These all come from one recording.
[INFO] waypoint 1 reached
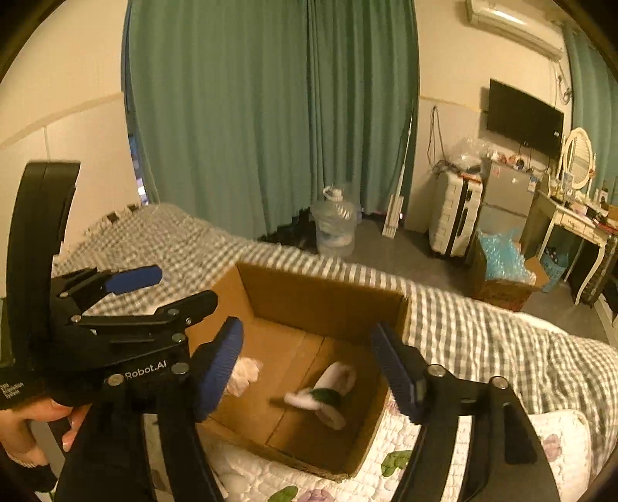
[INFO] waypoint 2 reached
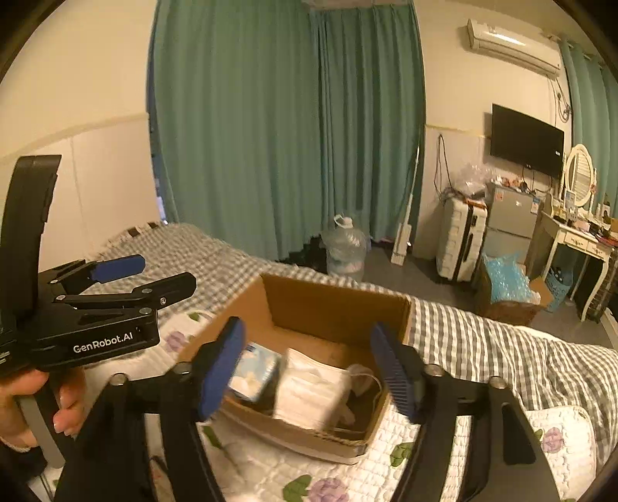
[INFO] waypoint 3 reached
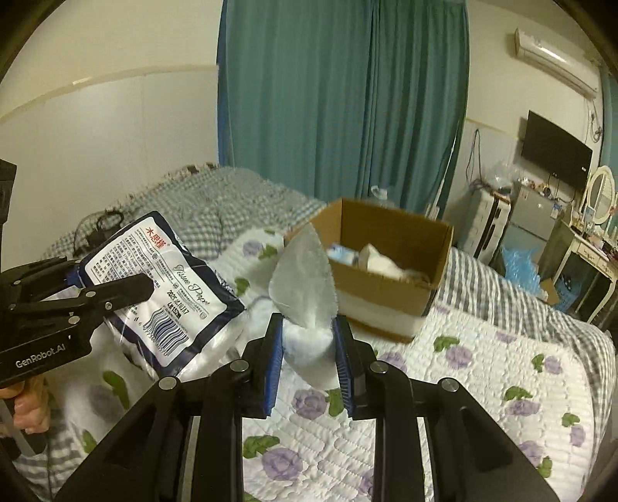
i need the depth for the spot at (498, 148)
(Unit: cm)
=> 131.7
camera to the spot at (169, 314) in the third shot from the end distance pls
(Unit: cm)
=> 11.3
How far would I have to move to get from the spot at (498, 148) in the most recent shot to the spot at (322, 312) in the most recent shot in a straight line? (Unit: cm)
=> 216.9
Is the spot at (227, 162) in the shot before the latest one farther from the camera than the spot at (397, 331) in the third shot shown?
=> yep
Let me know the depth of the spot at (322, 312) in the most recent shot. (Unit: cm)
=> 10.6
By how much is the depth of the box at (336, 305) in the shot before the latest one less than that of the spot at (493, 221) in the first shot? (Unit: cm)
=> 91.8
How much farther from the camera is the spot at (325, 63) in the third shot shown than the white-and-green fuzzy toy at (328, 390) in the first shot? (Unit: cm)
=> 98.9
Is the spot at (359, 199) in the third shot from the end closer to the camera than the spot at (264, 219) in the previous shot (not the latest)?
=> nope
